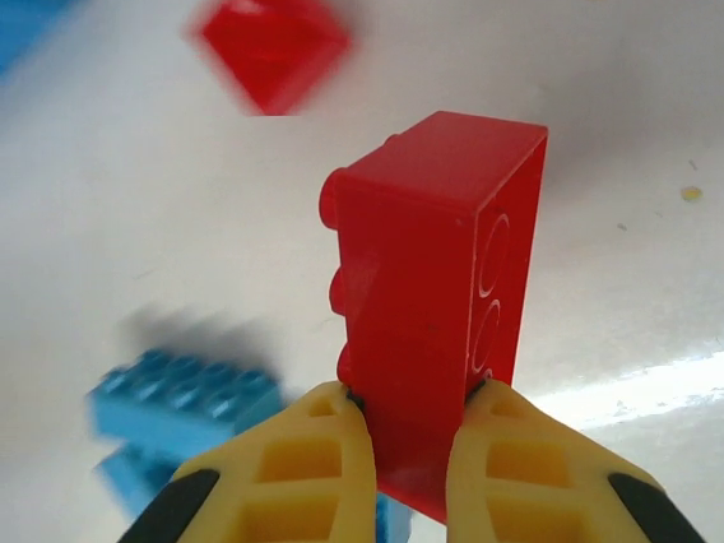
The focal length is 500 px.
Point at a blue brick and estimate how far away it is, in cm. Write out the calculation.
Position in the image: (171, 404)
Opposite edges: (174, 460), (194, 357)
Size in the image = sqrt((194 - 174)**2 + (460 - 357)**2) = 105 px
Real size ~ 3.9 cm
Distance = focal length * real size / size in the image = 500 * 3.9 / 105 = 18.6 cm
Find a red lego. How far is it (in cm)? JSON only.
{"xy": [270, 33], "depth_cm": 13.5}
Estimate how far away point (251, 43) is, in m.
0.138
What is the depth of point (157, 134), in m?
0.184
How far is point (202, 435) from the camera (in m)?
0.168
